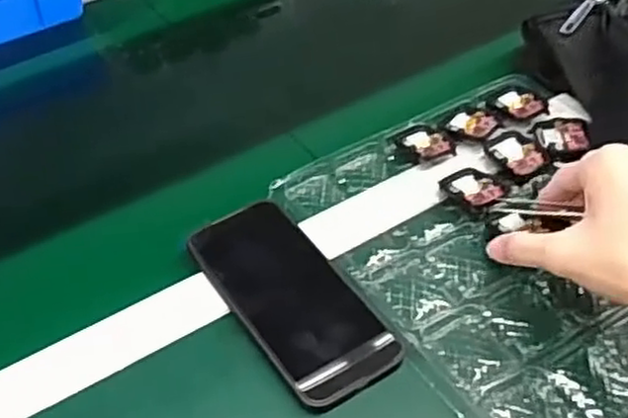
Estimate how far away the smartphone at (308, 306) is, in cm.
47.8
